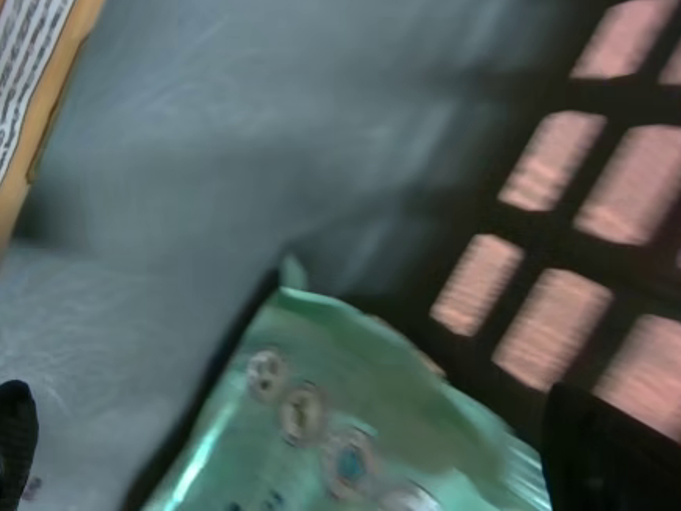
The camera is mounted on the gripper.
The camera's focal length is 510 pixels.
Is the gripper more to the left than the green packet seen at (328, 408) is? True or false?
Answer: True
